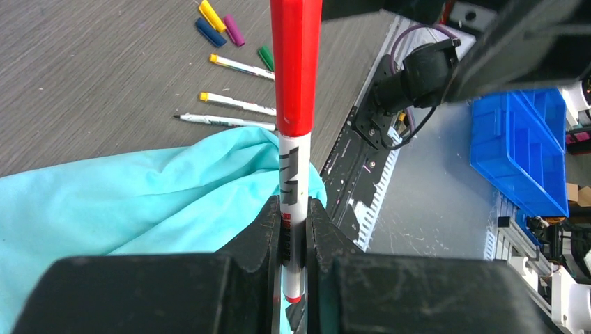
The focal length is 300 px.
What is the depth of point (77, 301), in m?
0.031
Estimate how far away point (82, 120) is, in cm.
28.7
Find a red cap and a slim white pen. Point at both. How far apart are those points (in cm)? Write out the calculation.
Red cap: pixel (296, 14), depth: about 6.6 cm
Slim white pen: pixel (198, 118), depth: about 34.5 cm
Gap across the image: about 11.4 cm
Depth gap = 34.5 - 6.6 = 27.9 cm
Straight-line distance = sqrt(gap across the image^2 + depth gap^2) = sqrt(11.4^2 + 27.9^2) = 30.1 cm
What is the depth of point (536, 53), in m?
0.120
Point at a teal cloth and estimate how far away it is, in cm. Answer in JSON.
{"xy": [159, 201], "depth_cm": 30.3}
